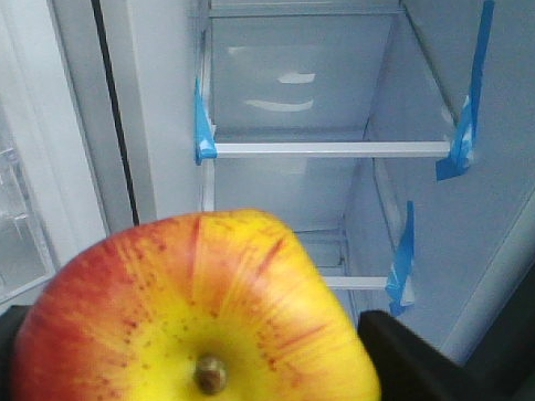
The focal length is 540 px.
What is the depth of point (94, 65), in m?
0.326
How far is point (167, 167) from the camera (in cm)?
48.6
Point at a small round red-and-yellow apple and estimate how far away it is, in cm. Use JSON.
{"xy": [197, 339], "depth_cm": 9.4}
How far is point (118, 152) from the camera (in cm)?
37.2
